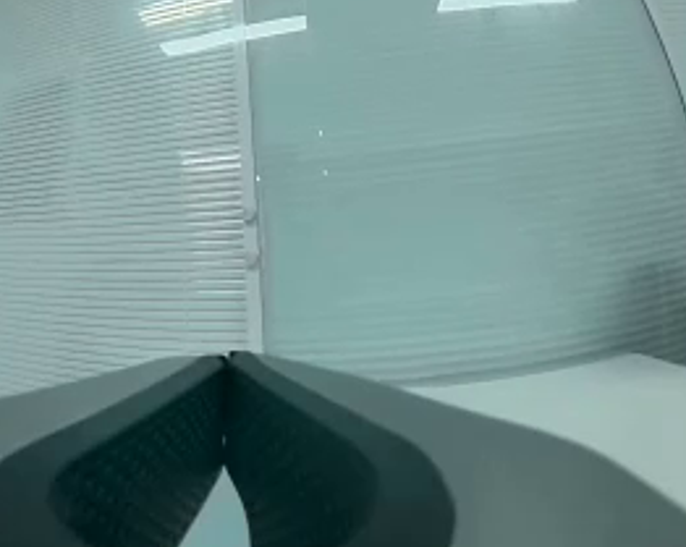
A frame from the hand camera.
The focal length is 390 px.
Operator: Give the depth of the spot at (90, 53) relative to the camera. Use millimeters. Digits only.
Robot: 824
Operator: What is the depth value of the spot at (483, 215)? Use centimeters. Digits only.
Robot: 83.1
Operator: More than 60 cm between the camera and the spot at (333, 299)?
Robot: Yes.
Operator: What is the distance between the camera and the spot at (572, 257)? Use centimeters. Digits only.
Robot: 83.2
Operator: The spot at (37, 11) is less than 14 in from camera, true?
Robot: No.
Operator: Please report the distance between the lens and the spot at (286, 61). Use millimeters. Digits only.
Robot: 816
